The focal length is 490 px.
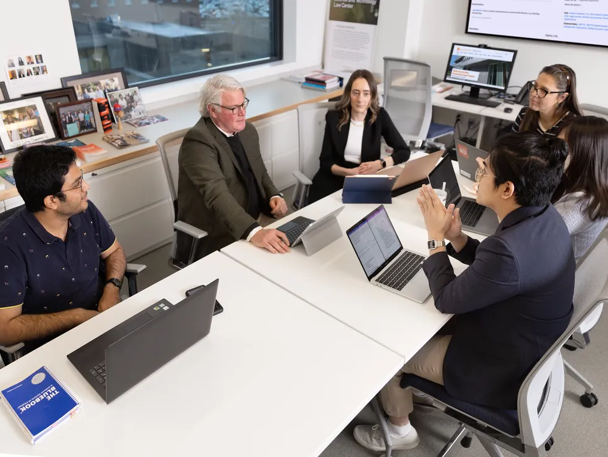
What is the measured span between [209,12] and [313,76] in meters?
1.04

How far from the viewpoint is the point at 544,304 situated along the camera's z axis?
1506 mm

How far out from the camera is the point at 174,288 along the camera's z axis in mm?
1776

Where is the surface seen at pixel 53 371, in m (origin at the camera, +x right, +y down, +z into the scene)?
(-0.71, 0.41, 1.39)

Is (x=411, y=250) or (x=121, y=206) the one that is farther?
(x=121, y=206)

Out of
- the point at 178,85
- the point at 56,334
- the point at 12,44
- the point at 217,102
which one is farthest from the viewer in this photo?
the point at 178,85

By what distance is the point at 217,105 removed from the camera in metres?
2.36

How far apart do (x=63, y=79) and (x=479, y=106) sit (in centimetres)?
318

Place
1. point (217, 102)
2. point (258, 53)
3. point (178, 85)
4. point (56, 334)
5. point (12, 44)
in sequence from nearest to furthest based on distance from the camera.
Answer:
point (56, 334) → point (217, 102) → point (12, 44) → point (178, 85) → point (258, 53)

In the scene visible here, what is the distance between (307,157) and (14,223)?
5.89 ft

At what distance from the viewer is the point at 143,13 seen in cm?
373

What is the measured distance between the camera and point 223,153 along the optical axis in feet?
7.85

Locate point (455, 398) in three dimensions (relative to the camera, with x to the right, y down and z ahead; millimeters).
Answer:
(521, 585, 1676)

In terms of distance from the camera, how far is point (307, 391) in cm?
137

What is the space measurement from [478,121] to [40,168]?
4.13 meters

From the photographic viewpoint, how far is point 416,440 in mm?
2023

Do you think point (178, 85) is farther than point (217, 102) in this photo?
Yes

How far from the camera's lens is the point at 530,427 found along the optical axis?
152cm

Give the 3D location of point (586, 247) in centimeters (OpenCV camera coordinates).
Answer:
(127, 8, 219)

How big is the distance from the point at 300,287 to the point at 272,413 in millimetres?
572

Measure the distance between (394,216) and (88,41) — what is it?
2568 millimetres

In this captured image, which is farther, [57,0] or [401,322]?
[57,0]

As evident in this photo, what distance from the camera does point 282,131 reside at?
3.96 meters
